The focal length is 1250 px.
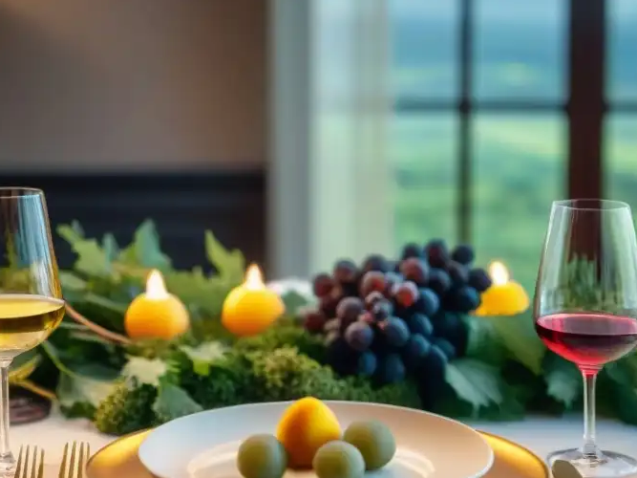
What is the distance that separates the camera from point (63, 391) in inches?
55.7

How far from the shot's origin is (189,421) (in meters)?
1.15

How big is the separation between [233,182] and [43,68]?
2.07 feet

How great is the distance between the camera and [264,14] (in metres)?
3.57

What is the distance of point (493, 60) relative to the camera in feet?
12.3

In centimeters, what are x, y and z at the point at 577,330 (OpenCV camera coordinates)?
(24, 8, 114)

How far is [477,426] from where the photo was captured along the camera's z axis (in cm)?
137

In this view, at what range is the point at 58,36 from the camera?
3550mm

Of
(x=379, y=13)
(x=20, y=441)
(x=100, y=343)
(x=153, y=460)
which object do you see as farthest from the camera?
(x=379, y=13)

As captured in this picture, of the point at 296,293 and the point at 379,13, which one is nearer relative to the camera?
the point at 296,293

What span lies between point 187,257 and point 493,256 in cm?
96

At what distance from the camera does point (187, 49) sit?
357cm

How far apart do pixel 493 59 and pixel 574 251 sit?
268 cm

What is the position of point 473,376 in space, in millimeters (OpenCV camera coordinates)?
(172, 152, 1387)

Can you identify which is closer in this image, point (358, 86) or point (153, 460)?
point (153, 460)

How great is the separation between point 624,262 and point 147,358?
55 cm

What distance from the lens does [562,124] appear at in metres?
3.77

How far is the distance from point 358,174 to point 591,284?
2.47m

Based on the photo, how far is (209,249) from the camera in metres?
1.79

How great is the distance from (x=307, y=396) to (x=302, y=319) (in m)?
0.20

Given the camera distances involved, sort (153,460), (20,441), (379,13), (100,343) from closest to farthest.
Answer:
(153,460) → (20,441) → (100,343) → (379,13)

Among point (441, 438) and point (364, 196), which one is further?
point (364, 196)

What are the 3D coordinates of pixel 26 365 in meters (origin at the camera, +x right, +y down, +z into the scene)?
(-0.34, 0.15, 1.44)
